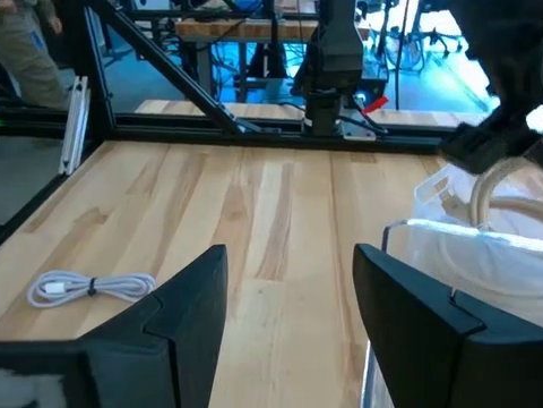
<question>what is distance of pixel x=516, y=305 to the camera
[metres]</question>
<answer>0.319m</answer>
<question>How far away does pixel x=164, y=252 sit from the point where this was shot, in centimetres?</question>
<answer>38.8cm</answer>
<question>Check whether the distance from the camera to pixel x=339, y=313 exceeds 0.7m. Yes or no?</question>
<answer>No</answer>
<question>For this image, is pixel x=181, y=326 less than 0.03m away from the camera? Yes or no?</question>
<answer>No</answer>
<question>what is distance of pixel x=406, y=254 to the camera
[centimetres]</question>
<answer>39.0cm</answer>
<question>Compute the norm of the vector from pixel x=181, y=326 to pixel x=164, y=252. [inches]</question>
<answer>13.4in</answer>
